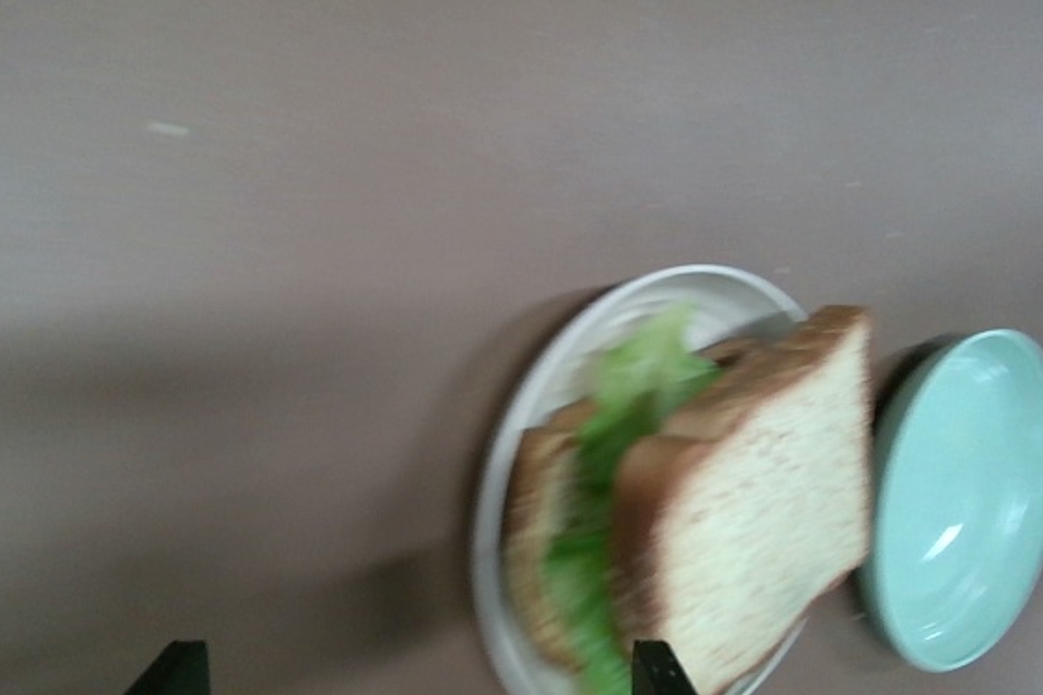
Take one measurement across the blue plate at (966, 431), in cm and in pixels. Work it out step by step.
Actual size ~ 19.4 cm
Opposite edges: (943, 669), (979, 335)
Size in the image = sqrt((979 - 943)**2 + (669 - 335)**2) = 336 px
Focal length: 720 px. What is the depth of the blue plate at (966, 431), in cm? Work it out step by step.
Depth = focal length * actual size / size in the image = 720 * 19.4 / 336 = 41.6 cm
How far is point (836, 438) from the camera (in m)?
0.271
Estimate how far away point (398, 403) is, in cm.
24.9
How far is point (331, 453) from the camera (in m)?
0.239
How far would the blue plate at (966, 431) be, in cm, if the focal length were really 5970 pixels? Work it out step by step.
Depth = focal length * actual size / size in the image = 5970 * 19.4 / 336 = 344.7 cm
